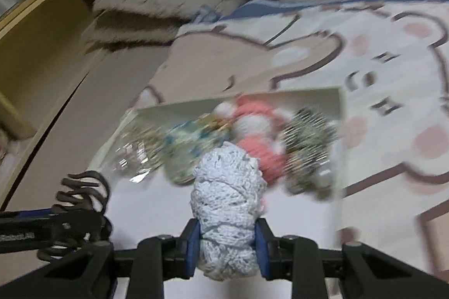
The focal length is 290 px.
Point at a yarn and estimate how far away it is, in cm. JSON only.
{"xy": [228, 186], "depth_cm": 13.6}
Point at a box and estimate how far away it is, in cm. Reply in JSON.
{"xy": [151, 207], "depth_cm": 34.3}
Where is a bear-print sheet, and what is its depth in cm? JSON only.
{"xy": [439, 165], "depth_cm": 22.5}
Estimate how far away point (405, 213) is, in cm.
21.5
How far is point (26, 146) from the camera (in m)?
0.597
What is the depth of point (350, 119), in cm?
31.0
